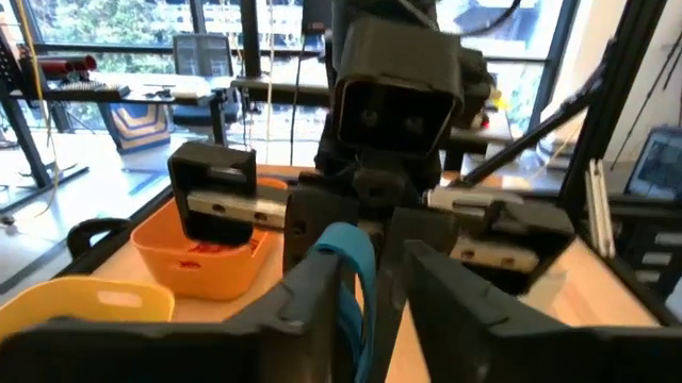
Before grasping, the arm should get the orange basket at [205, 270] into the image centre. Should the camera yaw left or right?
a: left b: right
a
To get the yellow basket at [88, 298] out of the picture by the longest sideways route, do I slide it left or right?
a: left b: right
b
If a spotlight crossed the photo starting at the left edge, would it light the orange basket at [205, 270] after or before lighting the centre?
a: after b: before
b
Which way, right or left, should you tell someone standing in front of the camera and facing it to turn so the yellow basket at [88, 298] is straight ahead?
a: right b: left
a
